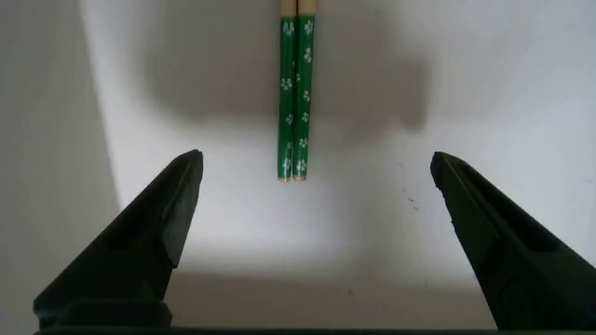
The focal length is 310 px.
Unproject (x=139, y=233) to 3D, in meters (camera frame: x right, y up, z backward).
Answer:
(-0.041, -0.018, -0.079)

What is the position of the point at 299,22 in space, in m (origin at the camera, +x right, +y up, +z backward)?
(0.002, 0.061, -0.130)

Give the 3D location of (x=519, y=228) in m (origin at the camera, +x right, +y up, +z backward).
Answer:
(0.062, -0.018, -0.084)

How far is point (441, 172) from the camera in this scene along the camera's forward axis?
12.0 centimetres

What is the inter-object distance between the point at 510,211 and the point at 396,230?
0.298 ft

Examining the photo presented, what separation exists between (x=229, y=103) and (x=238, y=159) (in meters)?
0.030

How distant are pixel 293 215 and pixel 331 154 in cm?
4.3

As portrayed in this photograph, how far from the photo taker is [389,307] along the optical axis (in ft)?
0.660

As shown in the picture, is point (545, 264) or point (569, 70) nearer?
point (545, 264)

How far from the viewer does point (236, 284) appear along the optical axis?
0.198 metres

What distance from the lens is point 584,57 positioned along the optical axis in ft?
0.433

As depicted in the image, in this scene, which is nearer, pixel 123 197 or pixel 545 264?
pixel 545 264

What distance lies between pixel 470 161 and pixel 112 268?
16.0cm

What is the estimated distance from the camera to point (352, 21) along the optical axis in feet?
0.431

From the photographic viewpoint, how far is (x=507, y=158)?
0.154 m

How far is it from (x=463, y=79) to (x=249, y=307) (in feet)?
0.612

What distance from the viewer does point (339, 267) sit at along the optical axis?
18.9 centimetres

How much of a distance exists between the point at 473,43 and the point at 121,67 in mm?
160

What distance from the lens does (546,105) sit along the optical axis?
5.56 inches

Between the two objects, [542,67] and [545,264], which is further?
[542,67]

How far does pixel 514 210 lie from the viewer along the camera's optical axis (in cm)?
8.7
